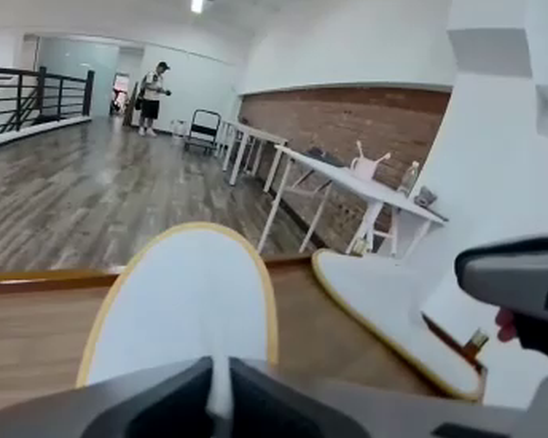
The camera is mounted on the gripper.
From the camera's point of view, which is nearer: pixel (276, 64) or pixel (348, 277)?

pixel (348, 277)

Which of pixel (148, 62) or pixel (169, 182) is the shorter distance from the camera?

pixel (169, 182)

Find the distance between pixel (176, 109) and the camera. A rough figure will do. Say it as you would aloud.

four hundred ninety-eight centimetres

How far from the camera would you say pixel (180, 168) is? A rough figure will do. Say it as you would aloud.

three hundred eleven centimetres

